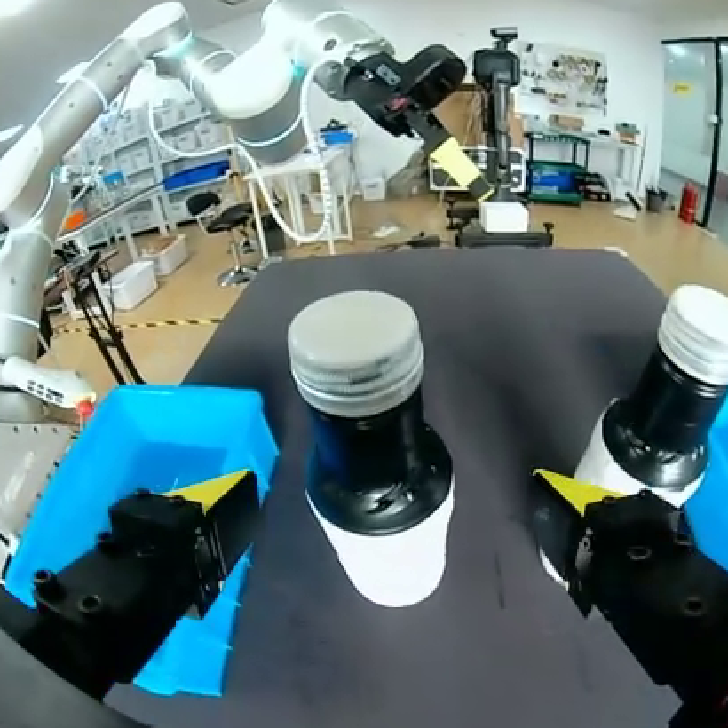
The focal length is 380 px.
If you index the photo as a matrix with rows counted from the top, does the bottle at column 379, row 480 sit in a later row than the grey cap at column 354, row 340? yes
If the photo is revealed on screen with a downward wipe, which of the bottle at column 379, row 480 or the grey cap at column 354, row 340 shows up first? the grey cap
